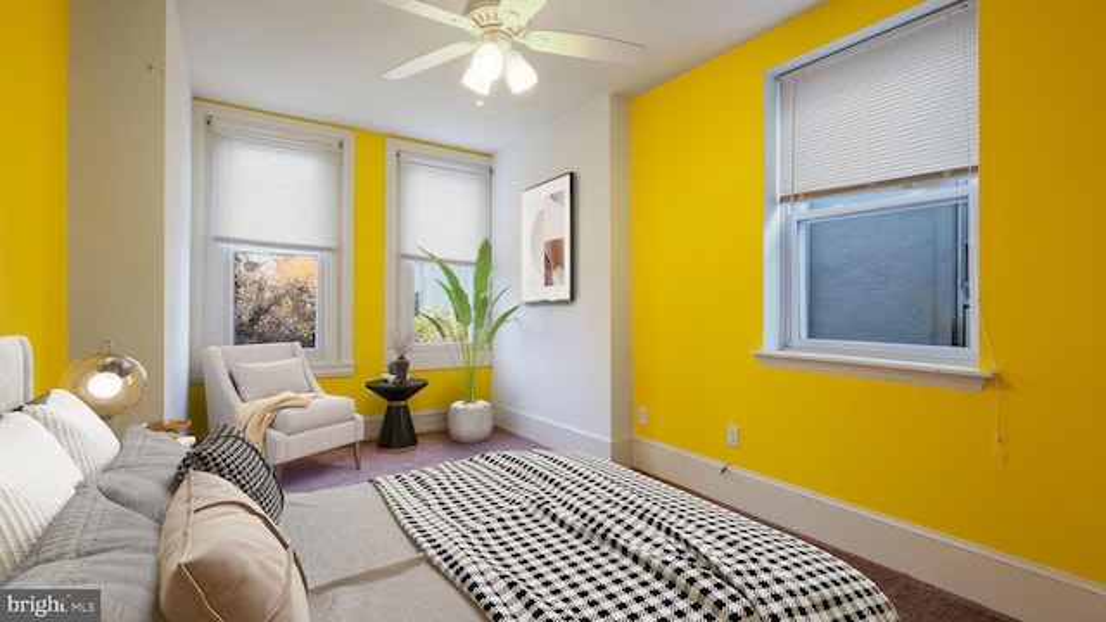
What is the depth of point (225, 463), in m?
1.34
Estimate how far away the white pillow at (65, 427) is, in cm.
133.3
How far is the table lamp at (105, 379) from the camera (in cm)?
188.4
